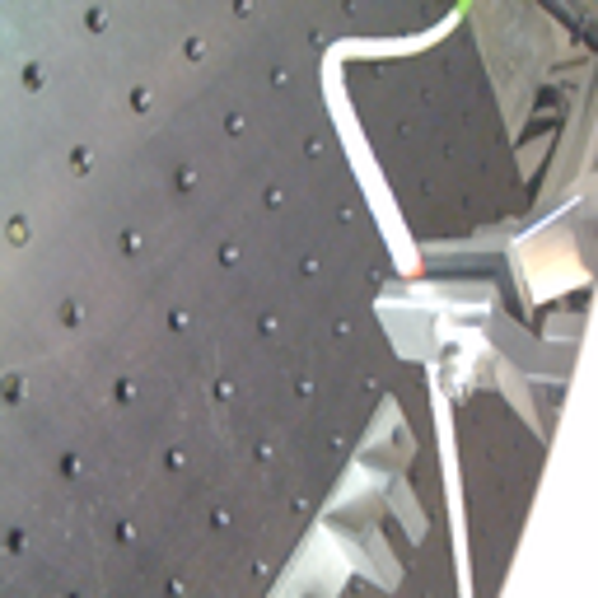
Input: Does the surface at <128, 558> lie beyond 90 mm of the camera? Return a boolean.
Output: true
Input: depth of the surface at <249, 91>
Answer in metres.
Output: Looks like 0.170 m.
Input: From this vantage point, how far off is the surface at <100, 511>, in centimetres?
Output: That's 14.0 cm.
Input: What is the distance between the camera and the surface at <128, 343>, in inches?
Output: About 5.7 in from the camera.
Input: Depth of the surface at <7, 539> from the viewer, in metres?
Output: Approximately 0.123 m.
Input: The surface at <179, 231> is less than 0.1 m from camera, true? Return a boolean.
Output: false
